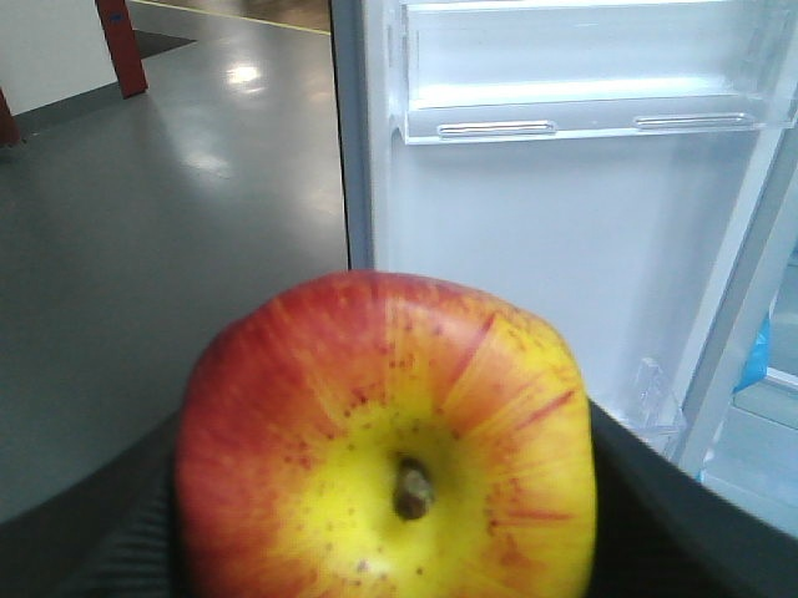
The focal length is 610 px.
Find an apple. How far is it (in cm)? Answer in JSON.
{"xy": [388, 425], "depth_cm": 8.7}
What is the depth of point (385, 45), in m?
0.423
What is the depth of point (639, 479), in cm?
8.2
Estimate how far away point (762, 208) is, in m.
0.526
